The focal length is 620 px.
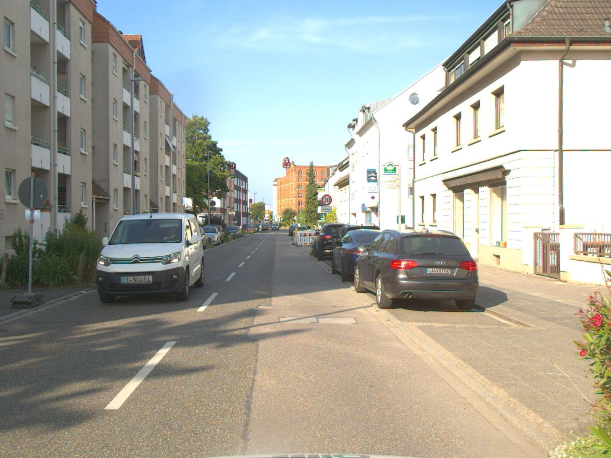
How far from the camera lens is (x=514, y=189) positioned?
2034 cm

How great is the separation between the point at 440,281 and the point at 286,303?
9.84 feet

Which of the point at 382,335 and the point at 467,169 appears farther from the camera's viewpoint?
the point at 467,169

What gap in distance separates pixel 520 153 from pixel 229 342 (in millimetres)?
14653

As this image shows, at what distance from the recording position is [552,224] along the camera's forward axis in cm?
1977

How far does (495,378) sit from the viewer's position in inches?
247

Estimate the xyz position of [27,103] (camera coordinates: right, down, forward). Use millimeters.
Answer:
(-11576, -4986, 25337)

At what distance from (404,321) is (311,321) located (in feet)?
4.93

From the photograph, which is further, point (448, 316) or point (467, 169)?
point (467, 169)

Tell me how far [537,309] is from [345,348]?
14.6 ft

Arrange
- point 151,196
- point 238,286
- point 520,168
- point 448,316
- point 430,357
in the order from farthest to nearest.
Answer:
point 151,196
point 520,168
point 238,286
point 448,316
point 430,357

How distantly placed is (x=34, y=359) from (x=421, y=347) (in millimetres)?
4723

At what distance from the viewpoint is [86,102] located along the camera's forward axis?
33.4 metres

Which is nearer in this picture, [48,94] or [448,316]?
[448,316]

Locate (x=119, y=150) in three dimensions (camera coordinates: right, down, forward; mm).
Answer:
(-12288, -4945, 40438)

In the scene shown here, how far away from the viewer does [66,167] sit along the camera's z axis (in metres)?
30.2

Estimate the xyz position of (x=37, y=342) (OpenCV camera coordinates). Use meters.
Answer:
(-3.58, 1.44, 8.15)

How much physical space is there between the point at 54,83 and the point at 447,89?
17.9 metres

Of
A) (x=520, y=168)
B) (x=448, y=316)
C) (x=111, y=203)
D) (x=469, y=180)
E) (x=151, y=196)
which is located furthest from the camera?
(x=151, y=196)

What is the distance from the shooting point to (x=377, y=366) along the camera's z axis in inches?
266

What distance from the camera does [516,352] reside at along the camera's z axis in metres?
7.30

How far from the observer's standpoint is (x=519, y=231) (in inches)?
786

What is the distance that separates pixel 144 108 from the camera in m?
48.3
